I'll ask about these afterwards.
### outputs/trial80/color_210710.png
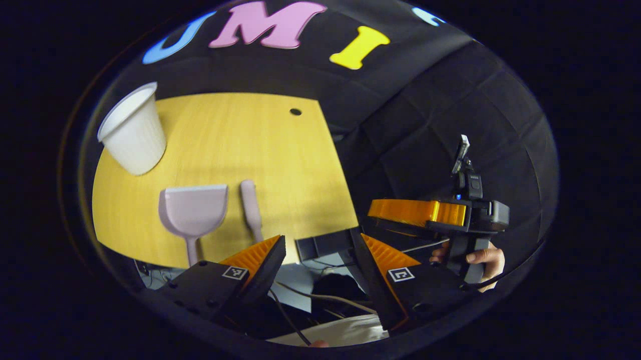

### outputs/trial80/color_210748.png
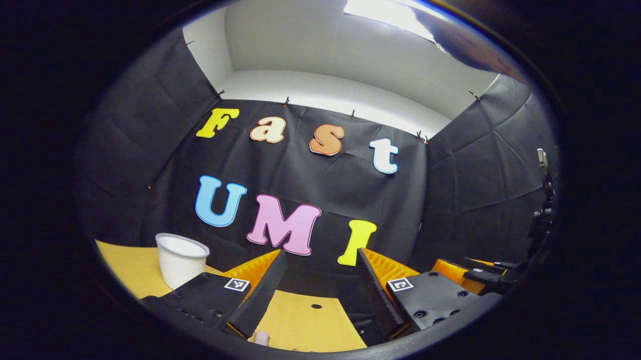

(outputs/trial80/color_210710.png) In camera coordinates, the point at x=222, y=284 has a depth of 0.05 m.
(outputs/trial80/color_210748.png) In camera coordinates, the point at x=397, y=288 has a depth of 0.06 m.
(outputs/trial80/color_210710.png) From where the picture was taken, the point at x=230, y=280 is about 0.06 m away.
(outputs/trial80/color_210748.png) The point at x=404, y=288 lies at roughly 0.05 m from the camera.
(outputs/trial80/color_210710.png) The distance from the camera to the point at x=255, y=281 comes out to 0.07 m.
